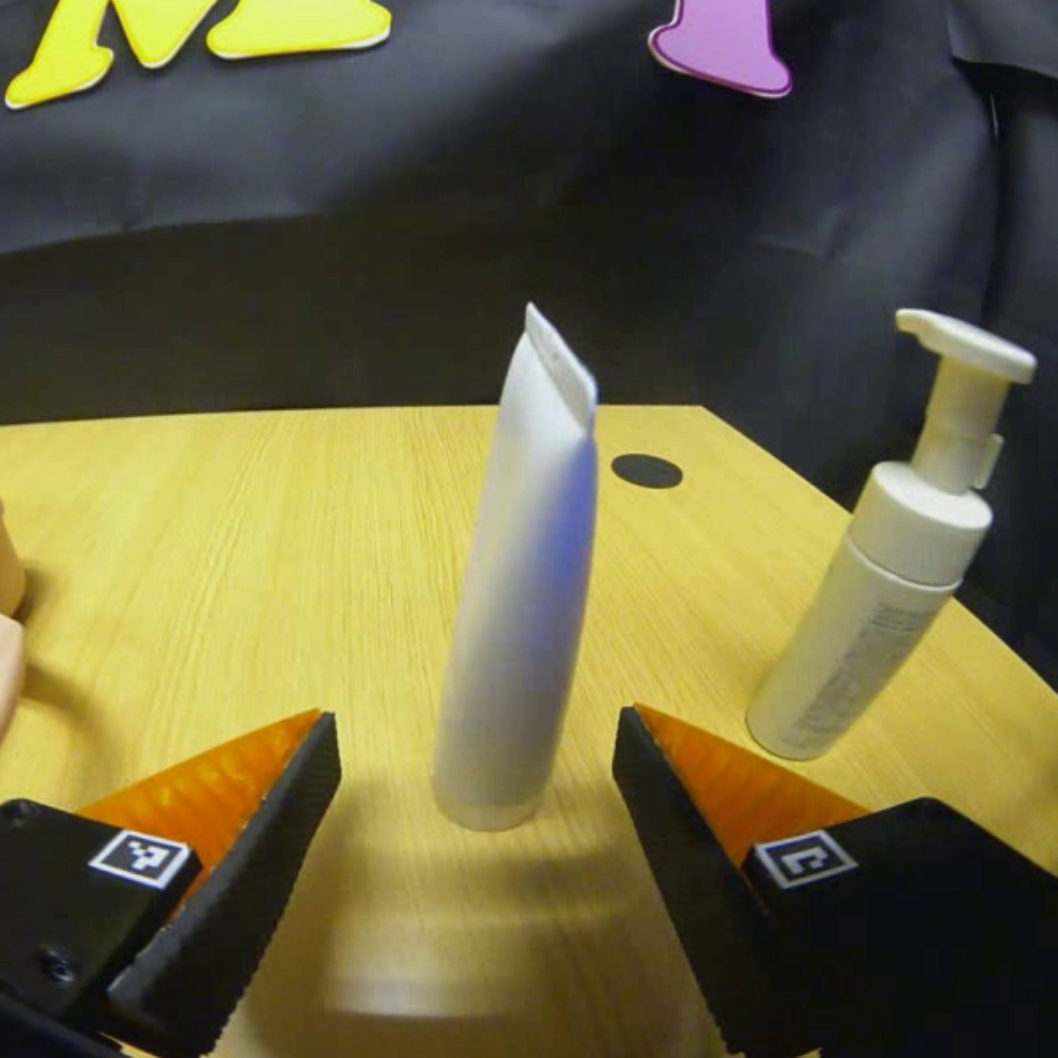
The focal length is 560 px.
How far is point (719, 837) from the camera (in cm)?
7.6
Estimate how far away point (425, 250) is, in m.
0.380
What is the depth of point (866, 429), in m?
0.549
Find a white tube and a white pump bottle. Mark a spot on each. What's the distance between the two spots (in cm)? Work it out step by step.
White tube: pixel (523, 595), depth ≈ 10.1 cm
White pump bottle: pixel (919, 518), depth ≈ 11.5 cm
Gap across the image ≈ 10.4 cm
Depth gap = 11.5 - 10.1 = 1.4 cm
Distance = √(gap across the image² + depth gap²) = √(10.4² + 1.4²) = 10.5 cm
